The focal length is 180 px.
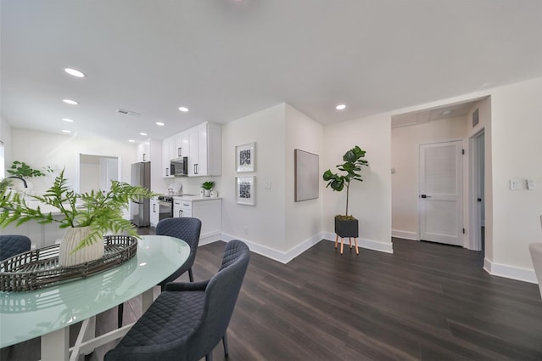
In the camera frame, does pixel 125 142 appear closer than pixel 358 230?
No

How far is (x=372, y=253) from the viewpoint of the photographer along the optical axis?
3.09 metres

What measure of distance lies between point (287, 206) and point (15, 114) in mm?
5177

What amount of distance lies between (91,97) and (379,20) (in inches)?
143

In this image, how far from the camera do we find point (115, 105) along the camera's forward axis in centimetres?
294

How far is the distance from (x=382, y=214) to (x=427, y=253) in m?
0.92

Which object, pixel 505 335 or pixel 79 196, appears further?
pixel 505 335

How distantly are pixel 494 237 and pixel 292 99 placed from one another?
3282 millimetres

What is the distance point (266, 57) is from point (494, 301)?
3397 millimetres

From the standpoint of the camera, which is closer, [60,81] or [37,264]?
[37,264]

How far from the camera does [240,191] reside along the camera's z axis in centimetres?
346

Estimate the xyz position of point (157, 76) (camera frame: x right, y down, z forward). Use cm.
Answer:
(-133, -122, 213)

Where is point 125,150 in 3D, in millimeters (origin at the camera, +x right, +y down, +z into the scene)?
(-4629, -955, 5820)

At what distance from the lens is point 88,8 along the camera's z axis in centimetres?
130

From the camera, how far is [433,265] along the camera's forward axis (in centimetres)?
263

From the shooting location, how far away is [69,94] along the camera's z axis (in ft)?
8.36

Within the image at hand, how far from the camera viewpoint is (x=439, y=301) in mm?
1867

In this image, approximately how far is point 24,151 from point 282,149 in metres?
6.15

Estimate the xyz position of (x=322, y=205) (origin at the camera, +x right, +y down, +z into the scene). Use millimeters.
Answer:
(1131, 531, 3941)

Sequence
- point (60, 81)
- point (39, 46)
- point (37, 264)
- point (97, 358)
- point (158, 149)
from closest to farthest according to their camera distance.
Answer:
point (37, 264) → point (97, 358) → point (39, 46) → point (60, 81) → point (158, 149)

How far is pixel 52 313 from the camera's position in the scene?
714 mm

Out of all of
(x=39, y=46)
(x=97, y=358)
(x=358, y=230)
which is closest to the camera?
(x=97, y=358)

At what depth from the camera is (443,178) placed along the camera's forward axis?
3463 mm
